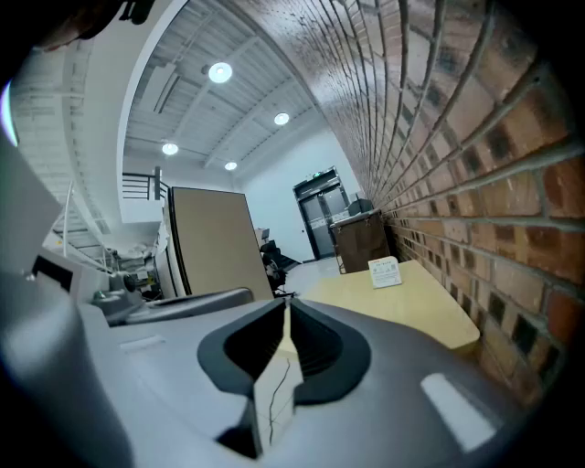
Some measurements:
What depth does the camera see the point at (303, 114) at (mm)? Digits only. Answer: 4812
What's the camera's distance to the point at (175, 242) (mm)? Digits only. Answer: 962
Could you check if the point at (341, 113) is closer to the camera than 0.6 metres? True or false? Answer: False.
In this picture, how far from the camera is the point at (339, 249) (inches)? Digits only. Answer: 44.9
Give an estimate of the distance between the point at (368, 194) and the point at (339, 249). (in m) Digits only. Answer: 1.566
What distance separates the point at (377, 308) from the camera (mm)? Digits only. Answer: 394
